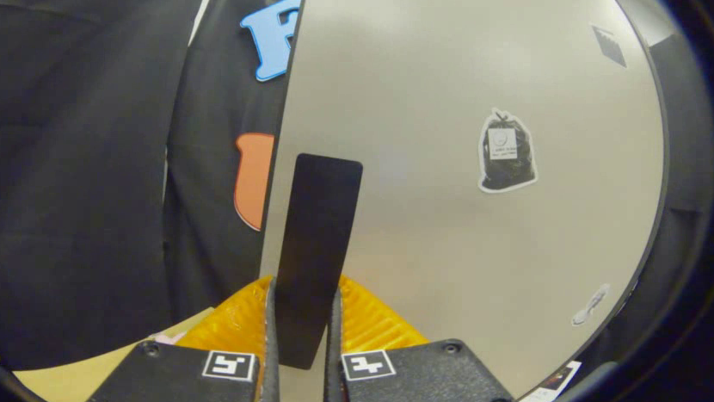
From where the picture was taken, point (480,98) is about 16 cm away.
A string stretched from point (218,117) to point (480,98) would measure 84 cm.
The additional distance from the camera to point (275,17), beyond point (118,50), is 26 cm.
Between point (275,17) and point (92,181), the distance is 88 cm.
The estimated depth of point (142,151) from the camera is 66 cm.
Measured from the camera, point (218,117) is 77 cm away.
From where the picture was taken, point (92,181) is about 50 cm away.
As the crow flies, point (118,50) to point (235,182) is 66 cm.
